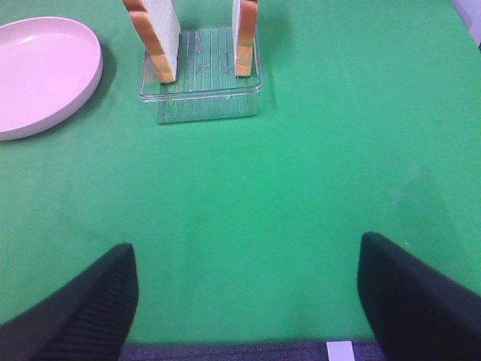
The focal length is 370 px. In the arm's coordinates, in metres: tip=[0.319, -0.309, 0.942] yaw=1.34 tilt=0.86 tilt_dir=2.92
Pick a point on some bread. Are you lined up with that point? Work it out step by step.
Bread: at (154, 18)
Spot straight below the gripper: (239, 330)
Error right in the picture ≈ -0.083 m
Error up in the picture ≈ 0.284 m
Picture right, in the arm's axes = (cos(yaw), sin(yaw)) = (cos(1.34), sin(1.34)) = (0.229, 0.973)
Picture up, in the arm's axes = (-sin(yaw), cos(yaw)) = (-0.973, 0.229)
Move = error right · picture right + error up · picture up = -0.083 · (0.229, 0.973) + 0.284 · (-0.973, 0.229) = (-0.295, -0.016) m
Goal = tip + move = (0.319, -0.309) + (-0.295, -0.016) = (0.024, -0.325) m
Length of the move = √((-0.295)² + (-0.016)²) = 0.295 m
Lined up (within 0.02 m)? 0.295 ≥ 0.02, so no
